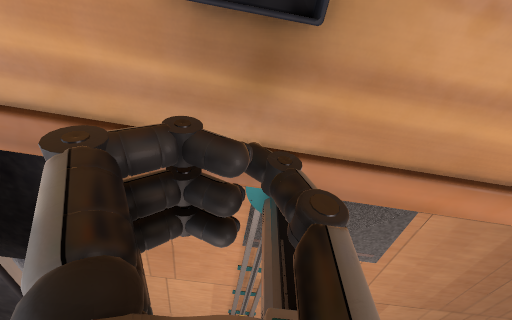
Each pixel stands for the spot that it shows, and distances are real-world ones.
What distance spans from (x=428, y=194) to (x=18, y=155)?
1.144 m

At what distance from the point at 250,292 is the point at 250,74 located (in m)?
2.354

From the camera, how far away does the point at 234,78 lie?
0.155 m

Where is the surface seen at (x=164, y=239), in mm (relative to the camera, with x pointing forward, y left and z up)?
(105, 44, -38)

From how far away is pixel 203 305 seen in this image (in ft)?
7.697

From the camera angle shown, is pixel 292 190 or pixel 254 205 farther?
pixel 254 205

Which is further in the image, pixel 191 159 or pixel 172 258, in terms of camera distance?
pixel 172 258

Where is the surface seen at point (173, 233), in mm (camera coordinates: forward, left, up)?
(107, 40, -36)

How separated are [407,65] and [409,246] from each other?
1993 mm

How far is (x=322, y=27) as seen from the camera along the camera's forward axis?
13.6 cm

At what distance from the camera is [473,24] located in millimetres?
132

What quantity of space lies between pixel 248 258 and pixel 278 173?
1830 mm

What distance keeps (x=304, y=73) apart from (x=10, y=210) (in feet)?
4.470

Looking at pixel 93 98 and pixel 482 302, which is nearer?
pixel 93 98

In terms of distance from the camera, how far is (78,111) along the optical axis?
17.3cm

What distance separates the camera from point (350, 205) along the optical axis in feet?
4.715

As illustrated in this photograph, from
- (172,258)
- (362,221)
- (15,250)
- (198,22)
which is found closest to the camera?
(198,22)

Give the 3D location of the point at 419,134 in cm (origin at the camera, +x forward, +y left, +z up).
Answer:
(17.4, -12.9, 2.0)

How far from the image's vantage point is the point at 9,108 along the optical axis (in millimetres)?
170

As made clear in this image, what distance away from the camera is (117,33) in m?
0.142

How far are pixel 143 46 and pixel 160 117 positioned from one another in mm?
50

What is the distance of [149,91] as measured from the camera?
0.532 ft

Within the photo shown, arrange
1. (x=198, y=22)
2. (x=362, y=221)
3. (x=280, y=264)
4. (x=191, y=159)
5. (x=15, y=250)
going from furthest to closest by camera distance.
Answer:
1. (x=362, y=221)
2. (x=15, y=250)
3. (x=280, y=264)
4. (x=198, y=22)
5. (x=191, y=159)
